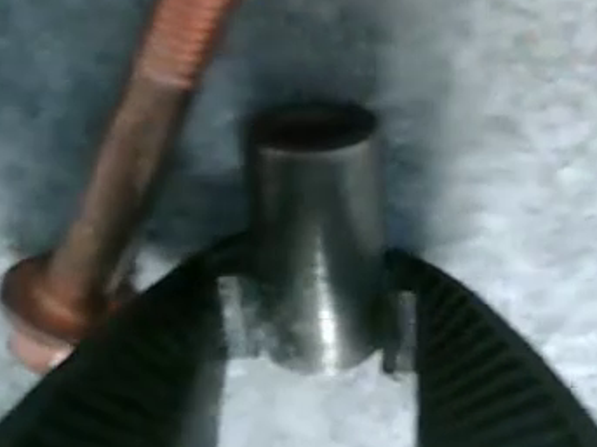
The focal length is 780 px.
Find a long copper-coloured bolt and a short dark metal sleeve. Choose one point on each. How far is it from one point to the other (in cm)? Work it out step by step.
Long copper-coloured bolt: pixel (155, 93), depth ≈ 10.2 cm
Short dark metal sleeve: pixel (317, 204), depth ≈ 9.7 cm
Offset in the image plane ≈ 2.5 cm
Depth offset = 10.2 − 9.7 = 0.5 cm
Total distance = √(offset in the image plane² + depth offset²) = √(2.5² + 0.5²) = 2.5 cm
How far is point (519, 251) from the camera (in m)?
0.12
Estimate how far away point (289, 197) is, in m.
0.10
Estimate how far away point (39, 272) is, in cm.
11.3
